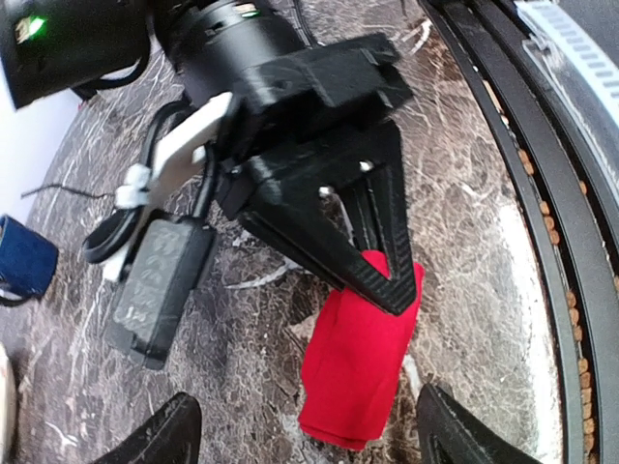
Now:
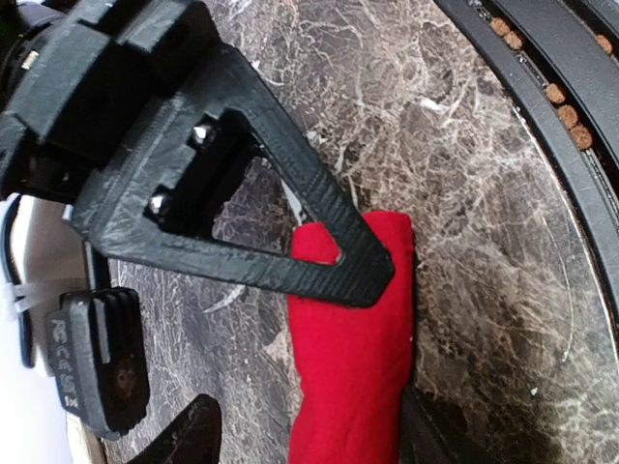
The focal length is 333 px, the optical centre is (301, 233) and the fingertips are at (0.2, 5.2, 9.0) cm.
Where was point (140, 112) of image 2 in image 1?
[338, 127]
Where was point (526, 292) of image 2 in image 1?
[505, 316]
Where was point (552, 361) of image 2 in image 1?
[515, 361]
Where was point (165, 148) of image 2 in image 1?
[350, 160]
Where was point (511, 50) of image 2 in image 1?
[526, 174]
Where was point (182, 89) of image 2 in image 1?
[369, 131]
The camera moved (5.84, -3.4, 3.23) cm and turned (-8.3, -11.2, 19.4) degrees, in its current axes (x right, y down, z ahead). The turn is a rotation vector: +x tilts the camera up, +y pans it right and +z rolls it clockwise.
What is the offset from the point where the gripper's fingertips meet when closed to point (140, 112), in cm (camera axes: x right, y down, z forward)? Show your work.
In image 1: (338, 127)
Lens distortion: too large to triangulate
Estimated depth ≈ 7.7 cm
Right of the camera ≈ -4.2 cm
Down from the camera ≈ -3.2 cm
Offset = (right, down, depth) − fingertips = (-4.2, -3.2, 7.7) − (0.2, 5.2, 9.0) = (-4.4, -8.4, -1.3) cm
Between the fingers? no
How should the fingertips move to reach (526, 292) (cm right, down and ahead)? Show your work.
In image 1: (505, 316)
Lens distortion: too large to triangulate
Estimated depth ≈ 8.0 cm
Right of the camera ≈ 6.5 cm
Down from the camera ≈ 1.7 cm
Offset = (right, down, depth) − fingertips = (6.5, 1.7, 8.0) − (0.2, 5.2, 9.0) = (6.3, -3.5, -1.0) cm
Between the fingers? no
